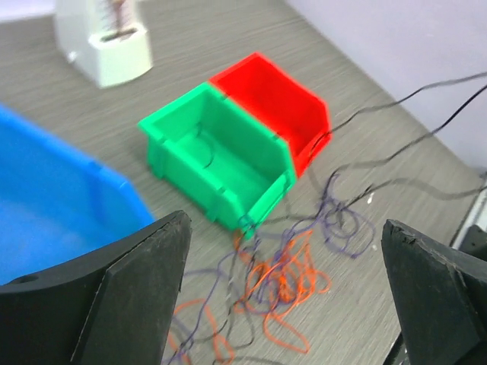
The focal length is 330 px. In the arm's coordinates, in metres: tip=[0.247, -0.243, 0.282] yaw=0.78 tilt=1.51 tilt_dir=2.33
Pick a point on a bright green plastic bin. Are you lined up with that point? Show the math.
Bright green plastic bin: pixel (217, 153)
Going straight down, the gripper lands at: (203, 338)
Error right in the image ≈ -0.020 m (as if seen from straight overhead; perspective puts the point's pixel right of the landing spot)
Error up in the image ≈ 0.247 m
Image right, in the arm's axes = (cos(yaw), sin(yaw)) = (cos(0.78), sin(0.78)) = (0.711, 0.703)
Image up, in the arm's axes = (-sin(yaw), cos(yaw)) = (-0.703, 0.711)
Move = error right · image right + error up · image up = -0.020 · (0.711, 0.703) + 0.247 · (-0.703, 0.711) = (-0.188, 0.162) m
New position = tip + move = (0.247, -0.243) + (-0.188, 0.162) = (0.059, -0.081) m
Length of the move = √((-0.188)² + 0.162²) = 0.248 m
Lined up (within 0.02 m)? 0.248 ≥ 0.02, so no
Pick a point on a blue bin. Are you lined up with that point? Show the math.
Blue bin: pixel (55, 205)
Going straight down, the gripper lands at: (203, 338)
Error right in the image ≈ -0.183 m
Error up in the image ≈ 0.122 m
Image right, in the arm's axes = (cos(yaw), sin(yaw)) = (cos(0.78), sin(0.78)) = (0.711, 0.703)
Image up, in the arm's axes = (-sin(yaw), cos(yaw)) = (-0.703, 0.711)
Move = error right · image right + error up · image up = -0.183 · (0.711, 0.703) + 0.122 · (-0.703, 0.711) = (-0.216, -0.042) m
New position = tip + move = (0.247, -0.243) + (-0.216, -0.042) = (0.031, -0.285) m
Length of the move = √((-0.216)² + (-0.042)²) = 0.220 m
Lined up (within 0.02 m)? 0.220 ≥ 0.02, so no
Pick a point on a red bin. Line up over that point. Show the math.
Red bin: pixel (284, 106)
Going straight down, the gripper lands at: (203, 338)
Error right in the image ≈ 0.070 m
Error up in the image ≈ 0.353 m
Image right, in the arm's axes = (cos(yaw), sin(yaw)) = (cos(0.78), sin(0.78)) = (0.711, 0.703)
Image up, in the arm's axes = (-sin(yaw), cos(yaw)) = (-0.703, 0.711)
Move = error right · image right + error up · image up = 0.070 · (0.711, 0.703) + 0.353 · (-0.703, 0.711) = (-0.198, 0.300) m
New position = tip + move = (0.247, -0.243) + (-0.198, 0.300) = (0.049, 0.057) m
Length of the move = √((-0.198)² + 0.300²) = 0.359 m
Lined up already (within 0.02 m)? 0.359 ≥ 0.02, so no
